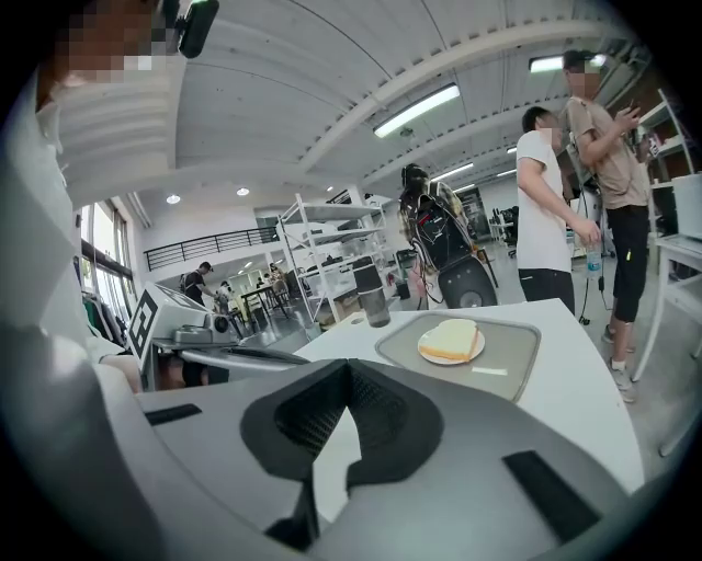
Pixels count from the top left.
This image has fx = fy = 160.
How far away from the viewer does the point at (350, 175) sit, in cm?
371.6 centimeters.
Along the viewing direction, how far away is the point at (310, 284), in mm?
2372 millimeters.
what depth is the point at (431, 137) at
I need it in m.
2.619 meters.
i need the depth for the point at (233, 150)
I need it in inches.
66.2 inches.
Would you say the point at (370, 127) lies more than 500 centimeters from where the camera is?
No.
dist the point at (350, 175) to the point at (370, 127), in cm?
159.9 centimeters.
